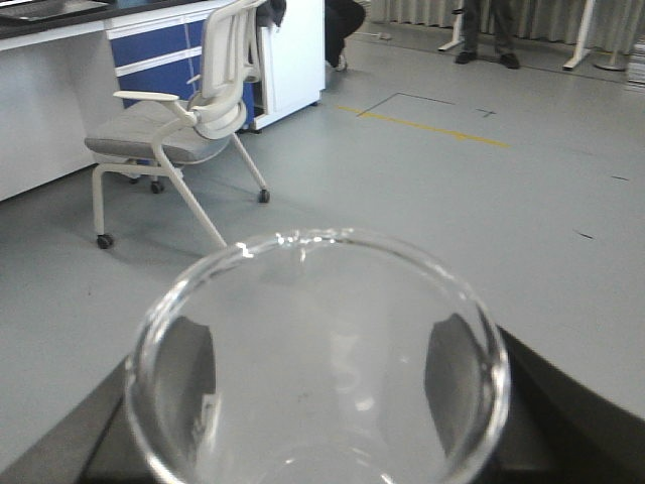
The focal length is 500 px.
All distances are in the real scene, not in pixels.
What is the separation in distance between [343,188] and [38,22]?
4.380 ft

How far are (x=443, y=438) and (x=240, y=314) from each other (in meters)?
0.049

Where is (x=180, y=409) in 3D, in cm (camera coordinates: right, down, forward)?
(-2.7, 3.5, 9.5)

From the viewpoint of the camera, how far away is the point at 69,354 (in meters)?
1.474

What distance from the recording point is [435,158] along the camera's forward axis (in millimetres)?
2590

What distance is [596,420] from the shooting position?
7.6 centimetres

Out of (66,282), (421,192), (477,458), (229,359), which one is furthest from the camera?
(421,192)

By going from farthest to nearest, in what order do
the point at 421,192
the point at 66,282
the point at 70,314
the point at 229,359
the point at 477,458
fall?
the point at 421,192 → the point at 66,282 → the point at 70,314 → the point at 229,359 → the point at 477,458

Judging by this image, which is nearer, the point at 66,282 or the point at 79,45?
the point at 66,282

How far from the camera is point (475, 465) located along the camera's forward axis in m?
0.078

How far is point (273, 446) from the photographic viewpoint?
10.4cm

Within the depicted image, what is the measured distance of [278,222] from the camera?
2.074m

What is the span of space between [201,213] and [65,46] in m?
1.088

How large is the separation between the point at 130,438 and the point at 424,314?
6.1 centimetres

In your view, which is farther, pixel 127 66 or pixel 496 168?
pixel 496 168

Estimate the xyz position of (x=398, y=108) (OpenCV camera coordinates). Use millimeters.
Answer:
(496, -758, 3222)

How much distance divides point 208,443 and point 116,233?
207.7cm

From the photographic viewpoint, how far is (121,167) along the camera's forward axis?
1.737 metres

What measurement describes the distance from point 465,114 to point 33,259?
248.0cm

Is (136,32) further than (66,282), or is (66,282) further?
(136,32)

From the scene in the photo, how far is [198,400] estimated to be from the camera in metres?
0.102

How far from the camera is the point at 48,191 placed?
231.3cm

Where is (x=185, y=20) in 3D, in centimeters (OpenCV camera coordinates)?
(-60.3, -91.0, 222.5)
